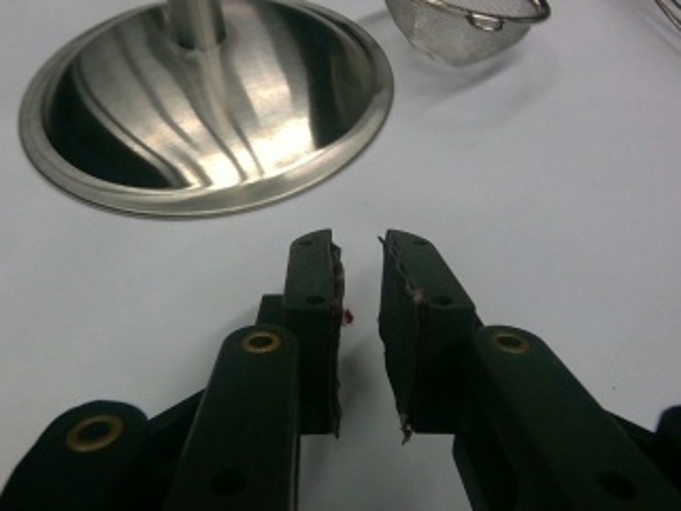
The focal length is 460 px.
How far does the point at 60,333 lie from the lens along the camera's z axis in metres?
0.12

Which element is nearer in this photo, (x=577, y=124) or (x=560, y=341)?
(x=560, y=341)

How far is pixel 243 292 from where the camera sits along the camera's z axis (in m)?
0.13

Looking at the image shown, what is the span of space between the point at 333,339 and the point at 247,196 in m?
0.09

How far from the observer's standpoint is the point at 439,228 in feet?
0.48

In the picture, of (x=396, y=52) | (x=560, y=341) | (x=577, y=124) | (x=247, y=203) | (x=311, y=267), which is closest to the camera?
(x=311, y=267)

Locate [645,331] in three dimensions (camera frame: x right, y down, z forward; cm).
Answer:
(8.2, 2.0, 12.8)

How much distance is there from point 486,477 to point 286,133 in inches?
5.12

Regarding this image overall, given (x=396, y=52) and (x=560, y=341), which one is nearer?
(x=560, y=341)

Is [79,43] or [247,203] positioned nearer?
[247,203]

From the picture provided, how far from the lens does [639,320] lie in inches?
5.10

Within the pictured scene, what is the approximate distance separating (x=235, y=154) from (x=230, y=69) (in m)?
0.04

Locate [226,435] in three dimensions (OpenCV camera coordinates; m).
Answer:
(-0.013, 0.021, 0.052)

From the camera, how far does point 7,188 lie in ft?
0.50

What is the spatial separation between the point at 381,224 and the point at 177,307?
2.62 inches

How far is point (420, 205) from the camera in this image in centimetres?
15.2

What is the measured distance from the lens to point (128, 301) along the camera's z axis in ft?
0.42

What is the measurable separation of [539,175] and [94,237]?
5.81 inches

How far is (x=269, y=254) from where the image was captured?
5.47 inches

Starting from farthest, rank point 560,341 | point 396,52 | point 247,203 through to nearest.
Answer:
point 396,52 > point 247,203 > point 560,341

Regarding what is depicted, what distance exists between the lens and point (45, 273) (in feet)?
0.43

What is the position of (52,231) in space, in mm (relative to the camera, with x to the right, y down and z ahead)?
(-92, -8, 142)
